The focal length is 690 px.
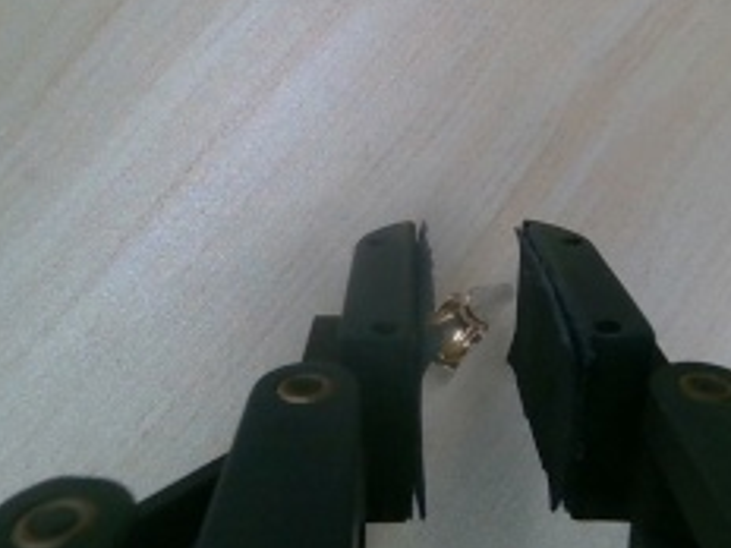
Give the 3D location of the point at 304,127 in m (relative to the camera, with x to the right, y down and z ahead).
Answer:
(-0.011, -0.026, 0.123)

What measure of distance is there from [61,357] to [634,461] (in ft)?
0.289

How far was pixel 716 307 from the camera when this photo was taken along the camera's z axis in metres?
0.129

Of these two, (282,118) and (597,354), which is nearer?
(597,354)

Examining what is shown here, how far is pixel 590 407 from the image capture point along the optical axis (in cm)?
7.4

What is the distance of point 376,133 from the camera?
0.407 feet

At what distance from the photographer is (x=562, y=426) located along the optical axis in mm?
78

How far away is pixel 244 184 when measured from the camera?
0.120m

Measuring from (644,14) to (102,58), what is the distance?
10.5 cm

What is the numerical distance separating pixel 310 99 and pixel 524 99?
0.041 metres

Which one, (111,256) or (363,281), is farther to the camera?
(111,256)

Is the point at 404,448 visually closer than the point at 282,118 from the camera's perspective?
Yes

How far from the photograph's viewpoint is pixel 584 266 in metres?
0.085

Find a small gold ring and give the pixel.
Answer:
(455, 329)

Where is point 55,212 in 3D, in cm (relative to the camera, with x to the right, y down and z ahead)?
(-5.1, -1.0, 11.6)

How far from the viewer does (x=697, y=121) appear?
0.437 ft

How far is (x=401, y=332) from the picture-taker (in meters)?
0.074

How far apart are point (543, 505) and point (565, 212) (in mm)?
53
